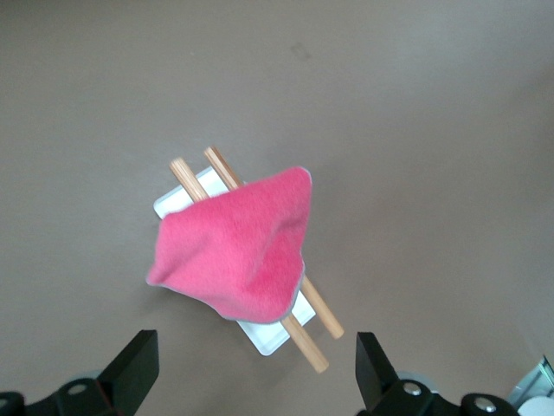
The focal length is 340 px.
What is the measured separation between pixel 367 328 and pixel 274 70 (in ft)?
1.310

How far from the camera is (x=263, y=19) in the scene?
19.64 inches

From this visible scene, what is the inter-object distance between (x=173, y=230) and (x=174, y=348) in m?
0.212

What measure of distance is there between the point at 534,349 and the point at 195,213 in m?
0.625

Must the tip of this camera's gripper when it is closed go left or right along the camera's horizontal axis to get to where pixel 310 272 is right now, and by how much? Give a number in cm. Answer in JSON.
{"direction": "right", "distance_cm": 5.3}

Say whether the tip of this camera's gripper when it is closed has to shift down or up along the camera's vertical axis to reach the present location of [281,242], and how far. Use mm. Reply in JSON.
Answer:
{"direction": "up", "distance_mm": 33}

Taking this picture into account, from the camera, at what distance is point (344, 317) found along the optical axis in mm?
473

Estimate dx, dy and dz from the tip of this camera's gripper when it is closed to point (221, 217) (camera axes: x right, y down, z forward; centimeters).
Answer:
(-3.7, -5.8, 10.9)

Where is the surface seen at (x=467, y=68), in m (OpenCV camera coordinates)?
(0.341, -0.262, 0.606)

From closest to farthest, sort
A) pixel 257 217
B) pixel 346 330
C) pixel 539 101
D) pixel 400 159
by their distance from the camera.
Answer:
pixel 257 217
pixel 346 330
pixel 400 159
pixel 539 101

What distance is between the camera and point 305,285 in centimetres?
35.5

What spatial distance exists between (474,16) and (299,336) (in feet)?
2.222

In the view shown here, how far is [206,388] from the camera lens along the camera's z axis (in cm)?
40.8

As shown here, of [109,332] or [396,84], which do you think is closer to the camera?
[109,332]

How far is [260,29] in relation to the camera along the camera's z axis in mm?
496

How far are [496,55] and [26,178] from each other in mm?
791

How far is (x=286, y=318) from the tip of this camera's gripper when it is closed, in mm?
157

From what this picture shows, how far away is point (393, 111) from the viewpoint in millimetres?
545

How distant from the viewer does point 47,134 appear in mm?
395

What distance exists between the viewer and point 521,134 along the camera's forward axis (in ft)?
2.046

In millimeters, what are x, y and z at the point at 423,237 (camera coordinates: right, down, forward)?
(228, 40, 529)

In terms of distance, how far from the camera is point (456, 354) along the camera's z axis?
518mm

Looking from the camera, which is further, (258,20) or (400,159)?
(400,159)

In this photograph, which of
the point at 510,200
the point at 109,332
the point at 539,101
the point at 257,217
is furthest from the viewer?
the point at 539,101

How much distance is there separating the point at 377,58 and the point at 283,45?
0.537ft

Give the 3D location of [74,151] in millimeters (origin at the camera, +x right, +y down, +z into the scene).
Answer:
(-247, -73, 401)

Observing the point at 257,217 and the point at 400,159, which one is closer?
the point at 257,217
